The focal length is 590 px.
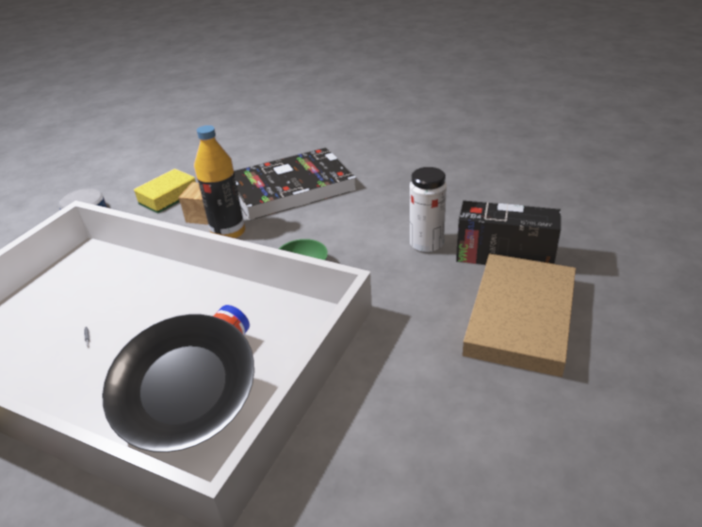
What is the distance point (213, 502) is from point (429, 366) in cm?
34.8

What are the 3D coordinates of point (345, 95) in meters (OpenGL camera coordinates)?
(-0.016, 0.468, -1.646)

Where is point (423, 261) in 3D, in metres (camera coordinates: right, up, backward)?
(0.126, 0.003, -1.022)

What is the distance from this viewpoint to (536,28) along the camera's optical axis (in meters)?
2.040

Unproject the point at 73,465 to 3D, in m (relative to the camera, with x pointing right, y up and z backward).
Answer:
(-0.343, -0.249, -0.734)

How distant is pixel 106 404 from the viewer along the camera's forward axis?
28.86 inches

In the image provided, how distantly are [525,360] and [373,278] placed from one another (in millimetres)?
296

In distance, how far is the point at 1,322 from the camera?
0.953 meters

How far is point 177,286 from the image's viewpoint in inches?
39.47

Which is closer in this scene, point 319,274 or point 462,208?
point 319,274

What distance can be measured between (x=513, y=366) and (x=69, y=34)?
7.312ft

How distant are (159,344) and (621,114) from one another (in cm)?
123.1

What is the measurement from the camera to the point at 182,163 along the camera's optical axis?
1371 mm

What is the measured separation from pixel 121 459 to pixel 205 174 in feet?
1.719

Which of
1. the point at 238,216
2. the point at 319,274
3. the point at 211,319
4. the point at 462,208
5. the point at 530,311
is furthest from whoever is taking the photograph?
the point at 238,216

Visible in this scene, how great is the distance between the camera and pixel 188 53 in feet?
6.654

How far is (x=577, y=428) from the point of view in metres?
0.732

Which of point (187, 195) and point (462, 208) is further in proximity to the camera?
point (187, 195)

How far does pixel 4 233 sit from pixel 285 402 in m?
0.793

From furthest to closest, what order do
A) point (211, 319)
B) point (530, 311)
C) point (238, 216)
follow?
point (238, 216), point (530, 311), point (211, 319)

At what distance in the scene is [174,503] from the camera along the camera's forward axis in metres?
0.661

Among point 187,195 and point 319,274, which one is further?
point 187,195

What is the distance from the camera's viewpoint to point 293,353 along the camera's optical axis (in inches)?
33.91
